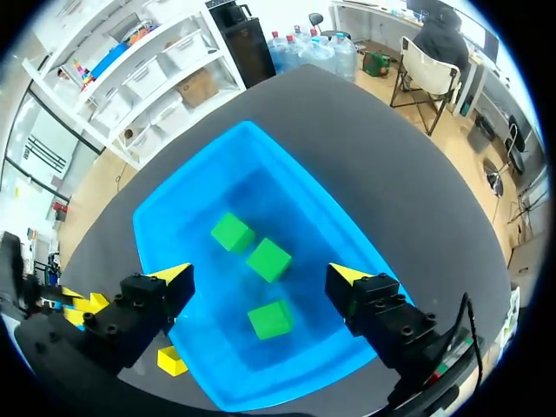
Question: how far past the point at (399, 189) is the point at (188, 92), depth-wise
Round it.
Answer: about 100 cm

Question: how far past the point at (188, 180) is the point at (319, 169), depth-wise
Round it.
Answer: about 3 cm

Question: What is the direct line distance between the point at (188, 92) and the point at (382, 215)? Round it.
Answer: about 154 cm

